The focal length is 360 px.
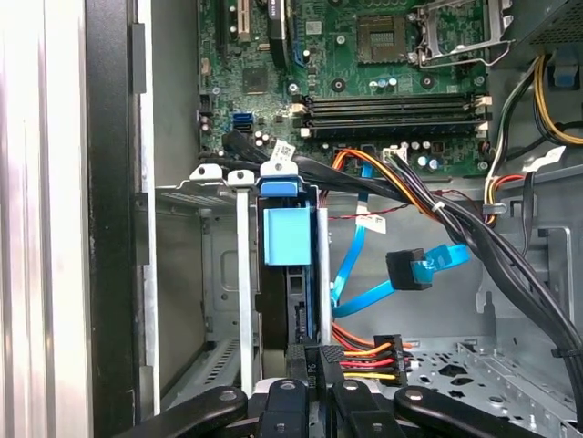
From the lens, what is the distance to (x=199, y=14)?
31.4 cm

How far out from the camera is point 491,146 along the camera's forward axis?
302 mm

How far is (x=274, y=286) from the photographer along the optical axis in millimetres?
170

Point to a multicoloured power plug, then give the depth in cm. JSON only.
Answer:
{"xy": [383, 357], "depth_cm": 17.6}

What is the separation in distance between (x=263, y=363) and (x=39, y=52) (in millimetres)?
173

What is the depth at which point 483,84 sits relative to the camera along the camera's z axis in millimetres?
300

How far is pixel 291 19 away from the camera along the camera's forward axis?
25.8cm

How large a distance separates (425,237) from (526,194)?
0.095 m

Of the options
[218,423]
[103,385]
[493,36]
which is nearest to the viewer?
[218,423]

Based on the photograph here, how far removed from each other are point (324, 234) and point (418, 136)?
0.553 ft

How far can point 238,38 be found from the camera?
309 mm

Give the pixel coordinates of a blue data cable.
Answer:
[414,268]

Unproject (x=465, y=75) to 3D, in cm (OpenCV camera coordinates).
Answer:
(14.7, -12.4, 30.1)

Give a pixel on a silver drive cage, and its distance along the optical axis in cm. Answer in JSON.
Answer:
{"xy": [244, 275], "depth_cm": 17.0}

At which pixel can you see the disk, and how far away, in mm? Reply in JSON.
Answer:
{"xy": [287, 237], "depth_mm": 166}

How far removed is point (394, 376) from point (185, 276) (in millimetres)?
166

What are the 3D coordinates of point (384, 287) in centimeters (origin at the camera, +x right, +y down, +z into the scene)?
(5.4, 3.7, 20.6)

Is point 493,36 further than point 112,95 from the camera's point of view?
Yes

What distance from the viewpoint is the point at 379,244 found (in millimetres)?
320

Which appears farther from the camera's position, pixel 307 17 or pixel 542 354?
pixel 307 17

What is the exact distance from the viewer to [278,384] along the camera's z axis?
115mm
